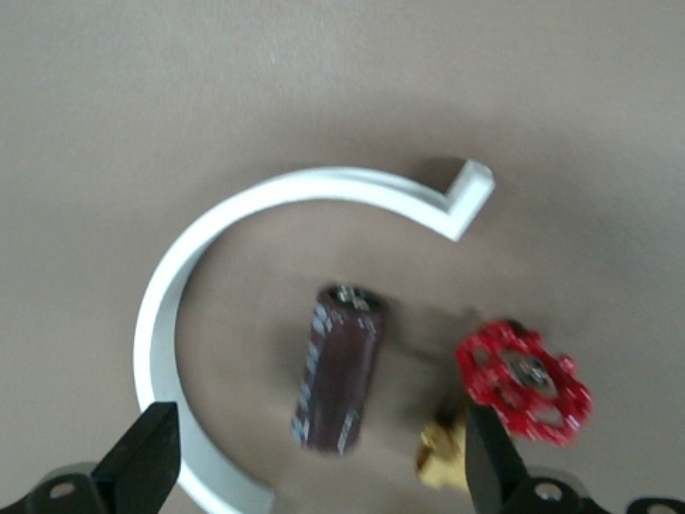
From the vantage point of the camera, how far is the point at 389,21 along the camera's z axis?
201 mm

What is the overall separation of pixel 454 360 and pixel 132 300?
14.2 centimetres

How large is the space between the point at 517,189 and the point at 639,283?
0.063 meters

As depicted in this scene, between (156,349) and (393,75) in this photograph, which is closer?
(393,75)

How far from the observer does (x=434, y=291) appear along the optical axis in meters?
0.227

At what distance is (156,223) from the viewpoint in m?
0.231

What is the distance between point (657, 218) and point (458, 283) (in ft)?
0.268

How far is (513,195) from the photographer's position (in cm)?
21.3

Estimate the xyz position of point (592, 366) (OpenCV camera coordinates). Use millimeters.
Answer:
(105, 46, 228)

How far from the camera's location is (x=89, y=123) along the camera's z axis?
0.731 ft

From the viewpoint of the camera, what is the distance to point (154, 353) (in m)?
0.227

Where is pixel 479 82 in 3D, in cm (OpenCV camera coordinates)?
(5.2, -6.6, 20.4)

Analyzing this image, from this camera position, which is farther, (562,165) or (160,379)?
(160,379)

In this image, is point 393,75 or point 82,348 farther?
point 82,348

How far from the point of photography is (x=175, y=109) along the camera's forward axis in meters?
0.218

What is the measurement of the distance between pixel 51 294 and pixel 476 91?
0.200 meters

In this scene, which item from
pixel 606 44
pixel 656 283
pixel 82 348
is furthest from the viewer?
pixel 82 348

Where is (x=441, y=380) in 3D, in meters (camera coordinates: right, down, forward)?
(0.043, 0.053, 0.237)

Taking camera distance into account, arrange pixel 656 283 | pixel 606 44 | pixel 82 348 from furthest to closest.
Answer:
pixel 82 348
pixel 656 283
pixel 606 44

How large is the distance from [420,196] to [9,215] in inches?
6.92

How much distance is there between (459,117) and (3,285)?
0.210 meters

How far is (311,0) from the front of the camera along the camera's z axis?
0.202 m

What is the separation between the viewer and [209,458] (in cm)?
24.8
